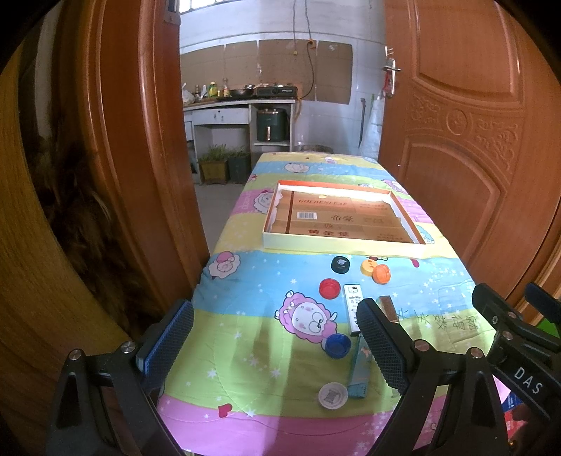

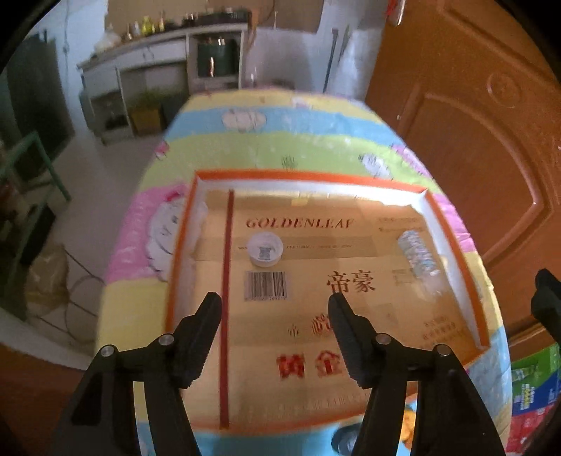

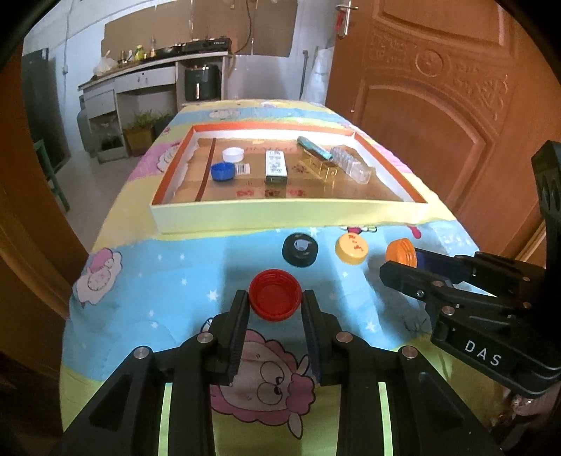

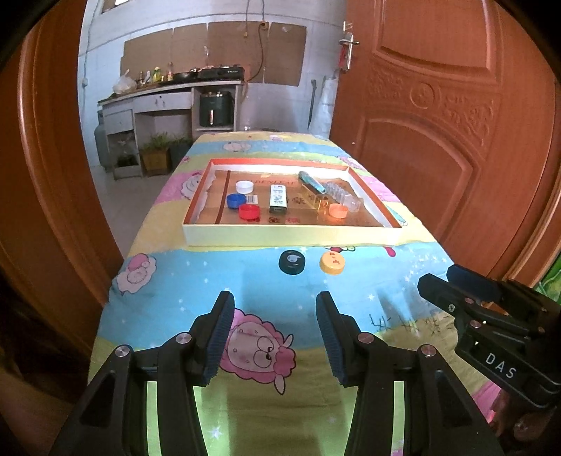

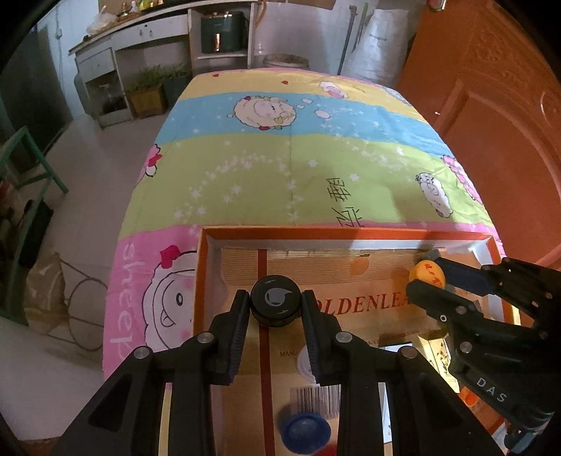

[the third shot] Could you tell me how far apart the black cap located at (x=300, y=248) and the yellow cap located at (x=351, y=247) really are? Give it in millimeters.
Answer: about 47 mm
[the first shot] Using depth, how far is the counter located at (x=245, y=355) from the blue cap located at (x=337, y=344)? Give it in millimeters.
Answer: about 108 mm
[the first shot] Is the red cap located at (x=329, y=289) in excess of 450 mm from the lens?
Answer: no
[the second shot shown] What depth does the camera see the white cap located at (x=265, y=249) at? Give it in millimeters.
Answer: about 189 mm
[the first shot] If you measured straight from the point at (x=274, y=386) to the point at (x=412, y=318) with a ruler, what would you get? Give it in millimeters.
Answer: about 212 mm
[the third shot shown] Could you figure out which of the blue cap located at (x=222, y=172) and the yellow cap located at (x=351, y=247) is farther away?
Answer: the blue cap
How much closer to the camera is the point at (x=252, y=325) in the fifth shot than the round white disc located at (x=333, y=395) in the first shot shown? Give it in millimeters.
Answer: 47 mm
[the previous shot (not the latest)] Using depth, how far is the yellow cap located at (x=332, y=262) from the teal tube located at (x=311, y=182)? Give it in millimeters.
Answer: about 206 mm
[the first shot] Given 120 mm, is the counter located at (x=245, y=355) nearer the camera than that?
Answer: no
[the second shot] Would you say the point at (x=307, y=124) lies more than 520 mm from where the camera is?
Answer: no
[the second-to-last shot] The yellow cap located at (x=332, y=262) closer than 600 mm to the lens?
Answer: yes
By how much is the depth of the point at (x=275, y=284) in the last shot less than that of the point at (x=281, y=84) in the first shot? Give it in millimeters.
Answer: 1560 mm
